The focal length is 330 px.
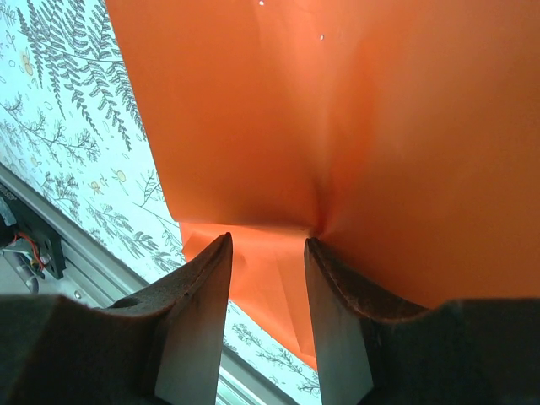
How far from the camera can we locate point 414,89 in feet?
0.317

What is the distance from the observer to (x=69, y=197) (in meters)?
0.284

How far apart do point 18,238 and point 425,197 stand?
433 millimetres

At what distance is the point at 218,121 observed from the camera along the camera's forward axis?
0.146 metres

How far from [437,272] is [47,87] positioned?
0.265 meters

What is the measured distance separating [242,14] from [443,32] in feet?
0.227

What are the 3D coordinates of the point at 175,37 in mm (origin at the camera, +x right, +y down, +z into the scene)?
(-41, -70, 140)

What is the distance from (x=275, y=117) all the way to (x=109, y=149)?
0.456ft

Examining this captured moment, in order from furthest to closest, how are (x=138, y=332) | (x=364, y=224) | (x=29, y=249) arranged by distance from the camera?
(x=29, y=249) → (x=364, y=224) → (x=138, y=332)

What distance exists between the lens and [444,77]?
0.091m

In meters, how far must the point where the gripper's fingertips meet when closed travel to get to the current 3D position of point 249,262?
0.024

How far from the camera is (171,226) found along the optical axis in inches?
8.33

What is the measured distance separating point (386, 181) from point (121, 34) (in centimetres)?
14.4

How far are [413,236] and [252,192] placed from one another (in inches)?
2.73

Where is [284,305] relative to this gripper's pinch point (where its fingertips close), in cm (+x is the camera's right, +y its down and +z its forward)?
(0.8, 3.3, 1.6)

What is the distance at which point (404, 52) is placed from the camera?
0.311 ft

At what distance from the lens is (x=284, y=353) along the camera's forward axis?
0.649 ft

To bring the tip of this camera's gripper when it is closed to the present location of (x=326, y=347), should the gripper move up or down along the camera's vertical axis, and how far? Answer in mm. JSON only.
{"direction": "down", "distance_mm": 21}

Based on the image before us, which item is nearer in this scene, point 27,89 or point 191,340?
point 191,340

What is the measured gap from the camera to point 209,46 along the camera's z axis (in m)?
0.133

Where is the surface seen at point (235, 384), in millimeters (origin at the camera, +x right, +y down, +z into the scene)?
(-27, 139, 250)

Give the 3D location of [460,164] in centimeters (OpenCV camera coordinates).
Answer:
(5.6, -1.1, 9.8)

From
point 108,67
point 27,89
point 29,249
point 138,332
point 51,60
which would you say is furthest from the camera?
point 29,249

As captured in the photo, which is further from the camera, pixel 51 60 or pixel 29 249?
pixel 29 249

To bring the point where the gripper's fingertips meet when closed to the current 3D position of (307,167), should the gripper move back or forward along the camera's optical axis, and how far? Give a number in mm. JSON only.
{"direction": "back", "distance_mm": 19}

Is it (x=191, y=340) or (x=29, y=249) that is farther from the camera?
(x=29, y=249)

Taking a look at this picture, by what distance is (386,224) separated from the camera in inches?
4.68
